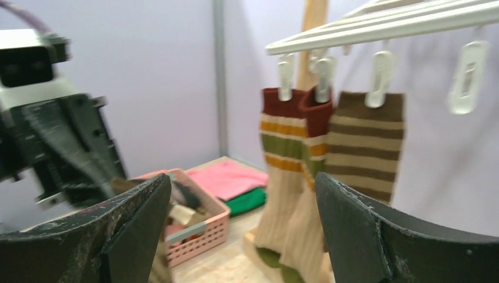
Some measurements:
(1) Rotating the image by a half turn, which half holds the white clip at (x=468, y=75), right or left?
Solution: left
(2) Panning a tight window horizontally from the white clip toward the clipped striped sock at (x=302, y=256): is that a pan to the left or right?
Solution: left
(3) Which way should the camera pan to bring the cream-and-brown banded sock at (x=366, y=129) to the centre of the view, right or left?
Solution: right
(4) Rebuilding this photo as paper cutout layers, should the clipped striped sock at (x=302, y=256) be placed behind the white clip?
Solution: yes
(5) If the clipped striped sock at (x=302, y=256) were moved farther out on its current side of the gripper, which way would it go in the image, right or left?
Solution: right
